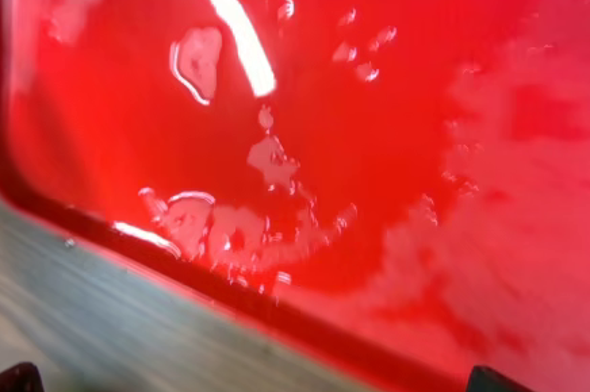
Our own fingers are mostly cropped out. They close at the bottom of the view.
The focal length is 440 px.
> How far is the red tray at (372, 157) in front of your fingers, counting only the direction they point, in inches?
5.0 in forward.
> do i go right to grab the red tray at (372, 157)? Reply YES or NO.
YES
